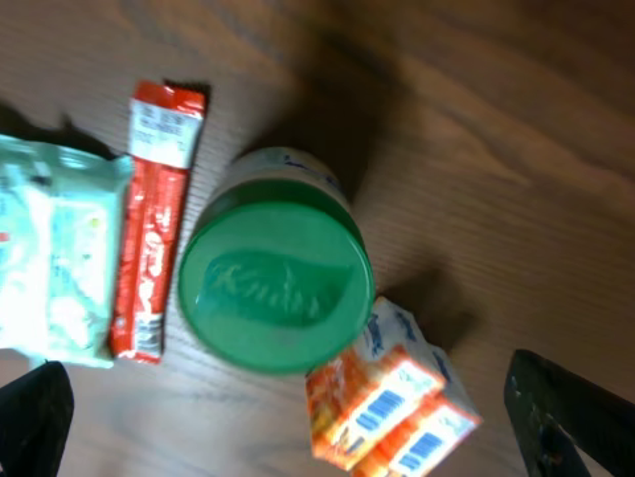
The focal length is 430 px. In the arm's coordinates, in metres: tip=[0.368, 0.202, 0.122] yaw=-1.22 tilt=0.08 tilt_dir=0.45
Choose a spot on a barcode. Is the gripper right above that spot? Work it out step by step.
Barcode: pixel (386, 403)
Where the gripper would land: (280, 291)
Offset right in the image: about 0.049 m
Offset up in the image: about -0.075 m
Image right, in the arm's axes = (cos(yaw), sin(yaw)) = (cos(-1.22), sin(-1.22)) = (0.344, -0.939)
Image up, in the arm's axes = (-sin(yaw), cos(yaw)) = (0.939, 0.344)
Move = offset right * image right + offset up * image up = 0.049 * (0.344, -0.939) + (-0.075) * (0.939, 0.344) = (-0.054, -0.072) m
Goal = tip + move = (0.368, 0.202) + (-0.054, -0.072) = (0.314, 0.130) m
Length of the move = sqrt((-0.054)^2 + (-0.072)^2) = 0.090 m
Lined up (within 0.02 m)? 0.090 >= 0.02, so no
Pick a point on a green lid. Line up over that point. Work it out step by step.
Green lid: pixel (275, 289)
Where the gripper would land: (280, 291)
Offset right in the image: about -0.002 m
Offset up in the image: about 0.002 m
Image right, in the arm's axes = (cos(yaw), sin(yaw)) = (cos(-1.22), sin(-1.22)) = (0.344, -0.939)
Image up, in the arm's axes = (-sin(yaw), cos(yaw)) = (0.939, 0.344)
Move = offset right * image right + offset up * image up = -0.002 * (0.344, -0.939) + 0.002 * (0.939, 0.344) = (0.001, 0.003) m
Goal = tip + move = (0.368, 0.202) + (0.001, 0.003) = (0.369, 0.205) m
Length of the move = sqrt(0.001^2 + 0.003^2) = 0.003 m
Lined up before moving (within 0.02 m)? 0.003 < 0.02, so yes
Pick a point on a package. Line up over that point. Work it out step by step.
Package: pixel (167, 107)
Where the gripper would land: (280, 291)
Offset right in the image: about -0.052 m
Offset up in the image: about 0.054 m
Image right, in the arm's axes = (cos(yaw), sin(yaw)) = (cos(-1.22), sin(-1.22)) = (0.344, -0.939)
Image up, in the arm's axes = (-sin(yaw), cos(yaw)) = (0.939, 0.344)
Move = offset right * image right + offset up * image up = -0.052 * (0.344, -0.939) + 0.054 * (0.939, 0.344) = (0.033, 0.067) m
Goal = tip + move = (0.368, 0.202) + (0.033, 0.067) = (0.401, 0.269) m
Length of the move = sqrt(0.033^2 + 0.067^2) = 0.075 m
Lined up before moving (within 0.02 m)? 0.075 >= 0.02, so no
